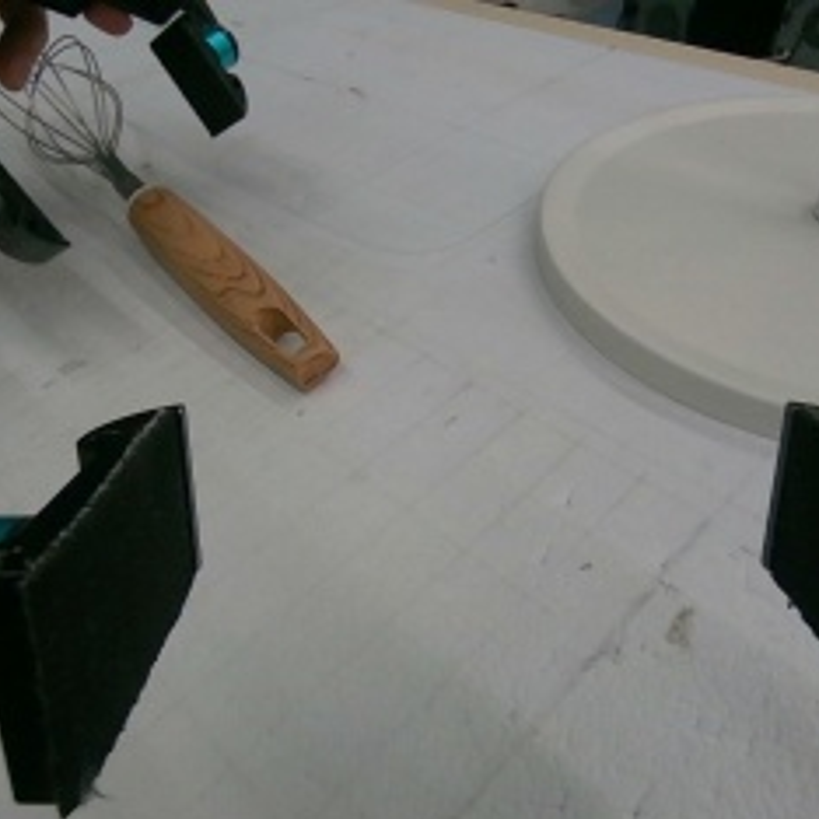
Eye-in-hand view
1. Tell me the width of the wooden handle seen at (208, 264) in the real world. Use inches. Number only.
0.9
2. For the log: distance between the wooden handle seen at (208, 264) and the whisk seen at (64, 110), in inches? Number only.
8.9
